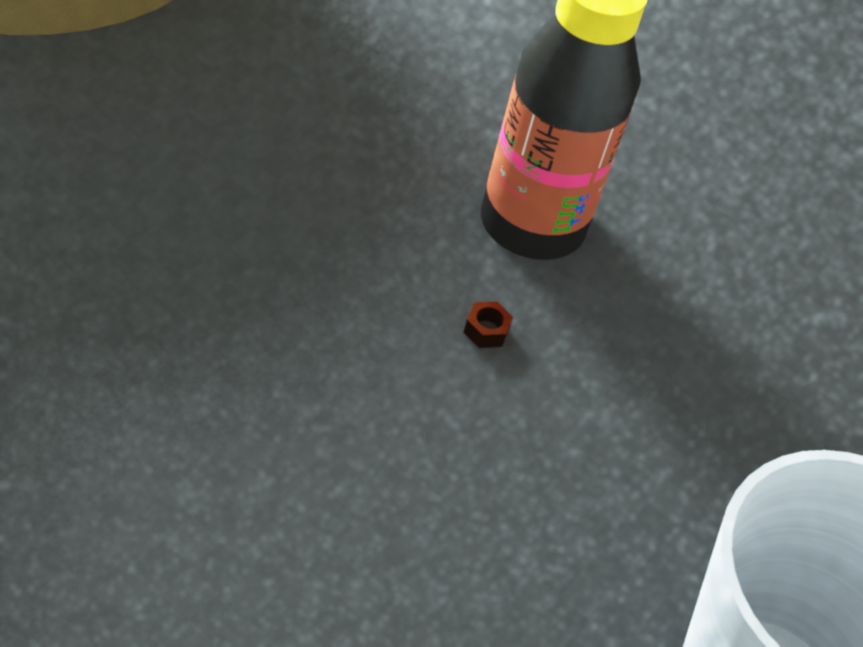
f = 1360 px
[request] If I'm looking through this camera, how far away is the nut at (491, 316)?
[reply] 52.8 cm
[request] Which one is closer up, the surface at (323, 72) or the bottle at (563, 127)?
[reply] The bottle at (563, 127)
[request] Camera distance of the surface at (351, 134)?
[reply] 58.5 cm
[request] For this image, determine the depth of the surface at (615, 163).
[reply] 60.0 cm
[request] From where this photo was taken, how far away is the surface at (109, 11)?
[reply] 59.9 cm
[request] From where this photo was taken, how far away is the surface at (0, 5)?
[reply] 57.8 cm
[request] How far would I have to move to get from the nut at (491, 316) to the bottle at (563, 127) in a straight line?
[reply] 7.8 cm
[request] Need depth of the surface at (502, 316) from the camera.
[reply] 52.3 cm
